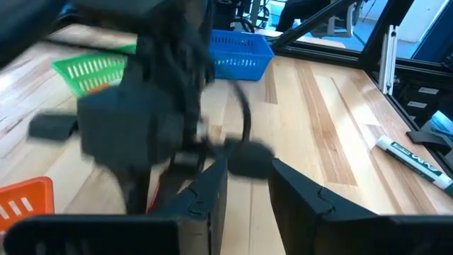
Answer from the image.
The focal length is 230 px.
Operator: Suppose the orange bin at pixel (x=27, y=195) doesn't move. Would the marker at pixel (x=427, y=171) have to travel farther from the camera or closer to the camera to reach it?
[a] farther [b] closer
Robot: [b]
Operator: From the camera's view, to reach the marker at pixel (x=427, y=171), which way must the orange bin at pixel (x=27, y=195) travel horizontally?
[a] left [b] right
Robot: [b]
